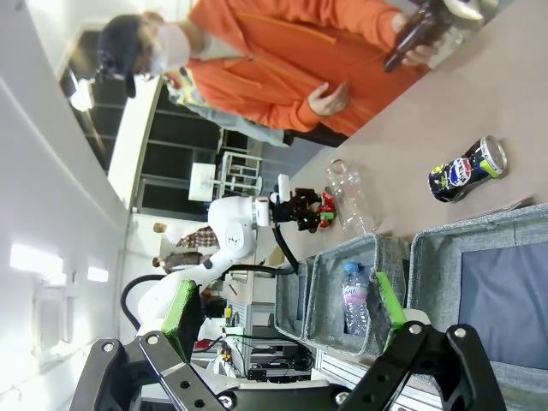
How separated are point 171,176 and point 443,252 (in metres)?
5.900

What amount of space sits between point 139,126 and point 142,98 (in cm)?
57.1

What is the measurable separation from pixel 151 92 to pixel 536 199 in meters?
6.316

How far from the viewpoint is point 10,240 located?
1696mm

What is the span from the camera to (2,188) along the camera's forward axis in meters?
1.608

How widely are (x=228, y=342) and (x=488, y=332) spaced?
2.222m

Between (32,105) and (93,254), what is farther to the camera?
(93,254)

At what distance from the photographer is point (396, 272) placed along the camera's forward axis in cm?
50.1

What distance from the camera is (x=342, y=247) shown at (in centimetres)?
66.6

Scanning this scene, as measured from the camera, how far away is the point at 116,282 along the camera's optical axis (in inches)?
176.87

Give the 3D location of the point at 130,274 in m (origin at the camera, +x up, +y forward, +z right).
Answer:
(-1.072, 4.882, -2.445)

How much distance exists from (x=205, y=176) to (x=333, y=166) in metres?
4.663

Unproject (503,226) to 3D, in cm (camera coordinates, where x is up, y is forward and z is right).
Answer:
(-2.0, 33.8, 30.4)

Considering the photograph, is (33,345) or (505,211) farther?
(33,345)

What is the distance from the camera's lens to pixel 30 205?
79.41 inches

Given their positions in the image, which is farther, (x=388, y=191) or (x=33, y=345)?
(x=33, y=345)

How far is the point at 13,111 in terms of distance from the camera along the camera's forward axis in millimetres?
1642

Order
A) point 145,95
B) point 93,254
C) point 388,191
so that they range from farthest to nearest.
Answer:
point 145,95, point 93,254, point 388,191

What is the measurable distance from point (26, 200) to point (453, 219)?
272.1 cm

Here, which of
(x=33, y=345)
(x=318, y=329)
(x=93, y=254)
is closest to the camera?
(x=318, y=329)

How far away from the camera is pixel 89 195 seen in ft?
11.159

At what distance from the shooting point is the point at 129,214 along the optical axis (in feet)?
17.246

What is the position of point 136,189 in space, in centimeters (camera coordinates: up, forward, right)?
(41.8, 558.6, -262.9)
